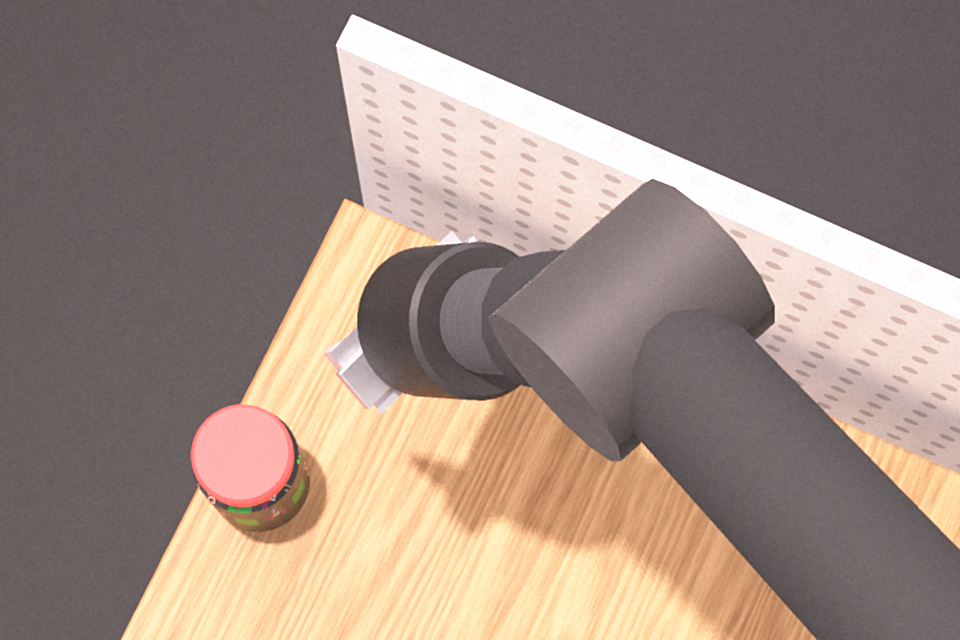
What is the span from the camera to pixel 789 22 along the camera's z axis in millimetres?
1925

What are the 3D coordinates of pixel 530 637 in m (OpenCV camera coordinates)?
(0.030, 0.188, 1.118)

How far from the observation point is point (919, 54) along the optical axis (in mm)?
1917

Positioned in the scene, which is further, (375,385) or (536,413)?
(536,413)

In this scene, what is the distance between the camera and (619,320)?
69.7 centimetres

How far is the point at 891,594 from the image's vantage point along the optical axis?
0.624 metres

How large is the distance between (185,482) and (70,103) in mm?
407

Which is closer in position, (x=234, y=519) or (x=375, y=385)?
(x=375, y=385)

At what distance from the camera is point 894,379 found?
1.146 meters

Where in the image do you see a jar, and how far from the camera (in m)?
(250, 468), 1.042 m

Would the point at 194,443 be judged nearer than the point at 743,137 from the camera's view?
Yes

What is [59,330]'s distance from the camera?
1839 millimetres

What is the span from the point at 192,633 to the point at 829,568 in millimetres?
569

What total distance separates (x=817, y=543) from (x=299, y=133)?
1311 mm

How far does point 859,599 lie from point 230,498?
1.595 ft

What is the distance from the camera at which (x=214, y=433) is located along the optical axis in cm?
104.7

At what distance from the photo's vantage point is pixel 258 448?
1045 millimetres

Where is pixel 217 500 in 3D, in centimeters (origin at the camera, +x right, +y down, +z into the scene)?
(-14.7, 10.1, 105.5)
